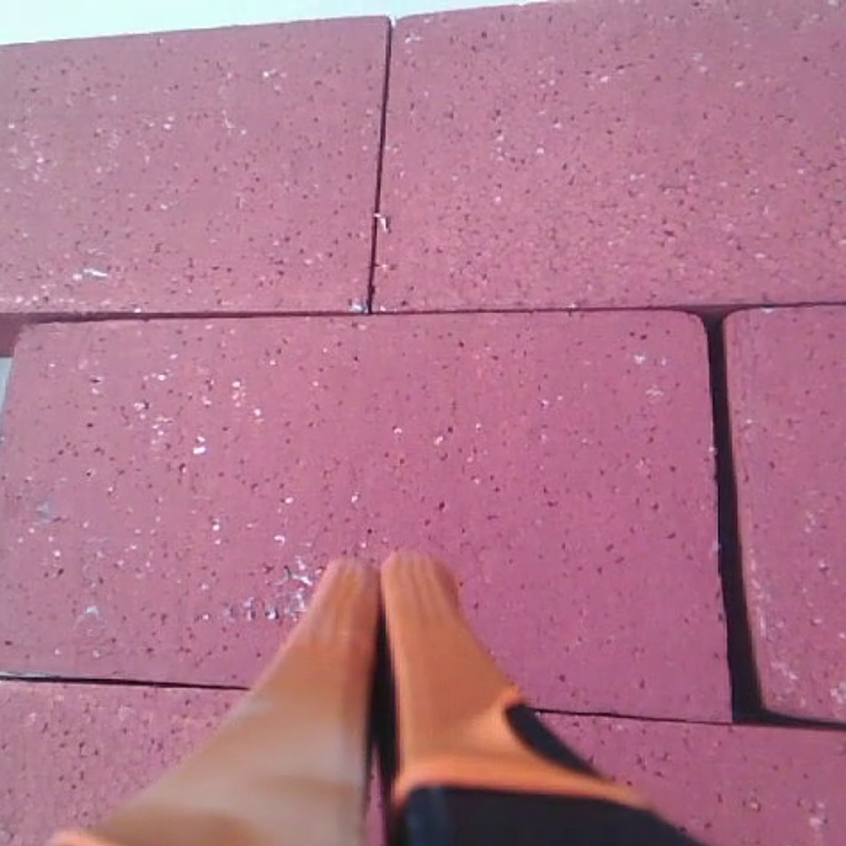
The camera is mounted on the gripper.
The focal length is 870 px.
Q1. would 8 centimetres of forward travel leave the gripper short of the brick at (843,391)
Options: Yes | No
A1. Yes

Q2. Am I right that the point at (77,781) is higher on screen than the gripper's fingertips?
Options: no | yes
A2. no

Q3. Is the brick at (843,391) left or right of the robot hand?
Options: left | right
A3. right

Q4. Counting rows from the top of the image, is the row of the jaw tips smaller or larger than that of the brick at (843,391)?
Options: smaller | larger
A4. larger

